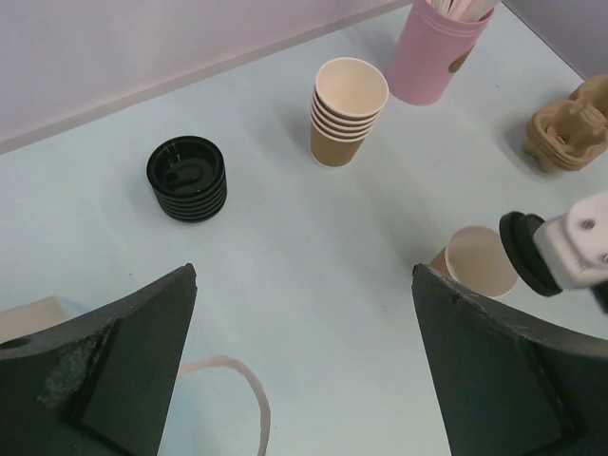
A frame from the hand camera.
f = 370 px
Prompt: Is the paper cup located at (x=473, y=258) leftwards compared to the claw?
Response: no

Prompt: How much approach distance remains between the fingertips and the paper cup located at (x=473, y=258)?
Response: 0.178 m

